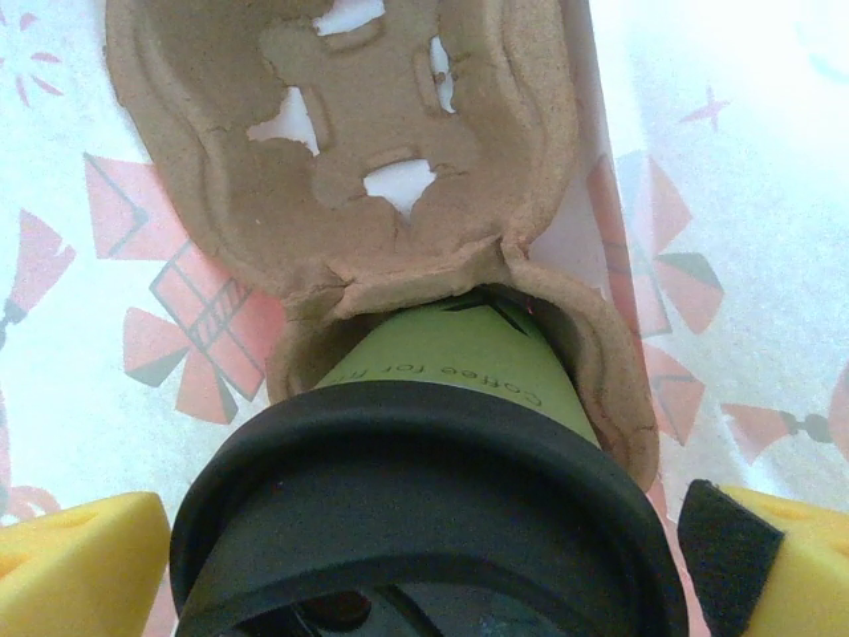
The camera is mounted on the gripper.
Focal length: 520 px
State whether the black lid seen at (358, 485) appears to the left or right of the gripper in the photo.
left
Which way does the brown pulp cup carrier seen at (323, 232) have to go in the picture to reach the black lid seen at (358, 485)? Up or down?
down
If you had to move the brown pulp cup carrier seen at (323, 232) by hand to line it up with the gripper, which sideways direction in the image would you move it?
right
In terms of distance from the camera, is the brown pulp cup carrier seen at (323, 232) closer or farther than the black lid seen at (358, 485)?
farther
